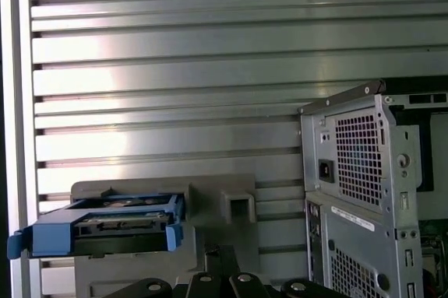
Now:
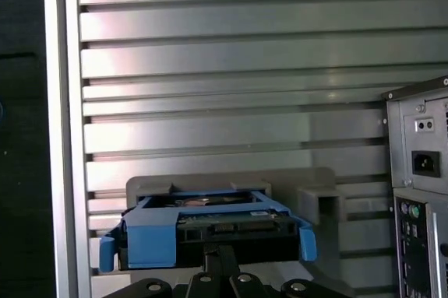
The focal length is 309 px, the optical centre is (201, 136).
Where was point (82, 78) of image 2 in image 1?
[34, 95]
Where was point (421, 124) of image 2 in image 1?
[324, 136]
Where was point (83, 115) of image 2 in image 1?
[35, 128]
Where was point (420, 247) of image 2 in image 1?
[319, 244]
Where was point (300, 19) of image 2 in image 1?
[227, 43]
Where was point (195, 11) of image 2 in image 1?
[134, 36]
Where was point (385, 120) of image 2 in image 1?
[299, 132]
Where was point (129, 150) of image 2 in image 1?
[77, 158]
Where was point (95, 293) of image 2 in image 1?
[45, 284]
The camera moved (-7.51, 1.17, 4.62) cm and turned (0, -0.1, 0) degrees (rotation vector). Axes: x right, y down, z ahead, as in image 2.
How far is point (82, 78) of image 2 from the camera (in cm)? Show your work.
In image 1: (34, 95)
Lens distortion: small
Without the rotation = (34, 95) rotated by (0, 0.1, 0) degrees = (35, 95)
Shift in x = 35 - 82 = -47 px
Pixels from centre = 35 - 201 = -166 px
Depth = (focal length * move right - pixels from centre * move ahead) / shift = (309 * (-7.51) - (-166) * 4.62) / (-47) = (-2320.59 - (-766.92)) / (-47) = -1553.67 / (-47) = 33.1 cm
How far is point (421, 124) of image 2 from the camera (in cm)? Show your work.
In image 1: (324, 136)
Lens distortion: small
Without the rotation = (324, 136) rotated by (0, 0.1, 0) degrees = (325, 136)
Shift in x = 325 - 421 = -96 px
Pixels from centre = 325 - 201 = 124 px
Depth = (focal length * move right - pixels from centre * move ahead) / shift = (309 * (-7.51) - 124 * 4.62) / (-96) = (-2320.59 - 572.88) / (-96) = -2893.47 / (-96) = 30.1 cm
